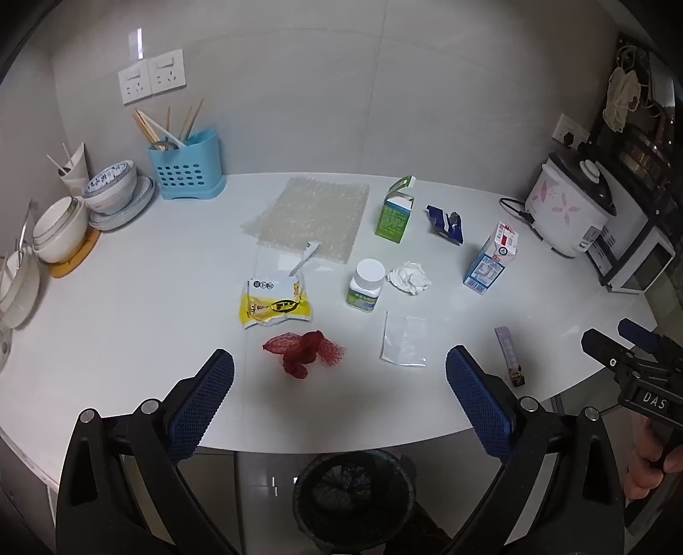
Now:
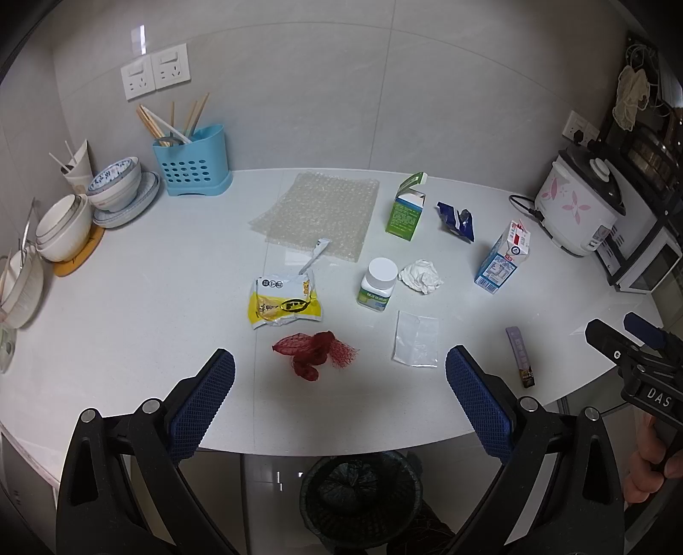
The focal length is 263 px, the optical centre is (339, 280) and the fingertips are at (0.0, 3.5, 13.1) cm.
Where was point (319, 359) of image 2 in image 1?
[309, 358]
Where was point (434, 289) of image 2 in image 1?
[422, 290]
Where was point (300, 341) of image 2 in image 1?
[290, 341]
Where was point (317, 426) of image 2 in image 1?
[308, 424]
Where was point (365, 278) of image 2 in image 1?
[353, 279]
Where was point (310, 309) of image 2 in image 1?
[300, 309]
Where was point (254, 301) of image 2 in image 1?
[245, 301]
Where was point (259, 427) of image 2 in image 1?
[249, 425]
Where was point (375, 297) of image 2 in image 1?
[363, 298]
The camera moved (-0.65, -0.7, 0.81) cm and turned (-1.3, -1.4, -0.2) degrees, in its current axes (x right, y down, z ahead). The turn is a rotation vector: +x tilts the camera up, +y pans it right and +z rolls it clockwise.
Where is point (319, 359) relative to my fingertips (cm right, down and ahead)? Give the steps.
In image 1: (309, 358)
Lens distortion: small
Without the rotation = (309, 358) rotated by (1.3, 1.4, 0.2) degrees = (315, 351)
Disparity in y = 351 − 359 = -8 px, too small to triangulate
Estimated depth ≈ 30.4 cm
Right of the camera ≈ -2.3 cm
Down from the camera ≈ 9.4 cm
Offset = (right, down, depth) − fingertips = (-2.3, 9.4, 30.4) − (0.0, 3.5, 13.1) = (-2.3, 5.9, 17.3) cm
Is that point where the fingertips would close? no
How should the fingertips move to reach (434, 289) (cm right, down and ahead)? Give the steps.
In image 1: (422, 290)
Lens distortion: small
Without the rotation = (422, 290) rotated by (1.3, 1.4, 0.2) degrees = (429, 284)
Disparity in x = 429 − 434 = -5 px, too small to triangulate
Estimated depth ≈ 36.0 cm
Right of the camera ≈ 13.6 cm
Down from the camera ≈ 1.3 cm
Offset = (right, down, depth) − fingertips = (13.6, 1.3, 36.0) − (0.0, 3.5, 13.1) = (13.6, -2.2, 22.9) cm
Is that point where the fingertips would close? no
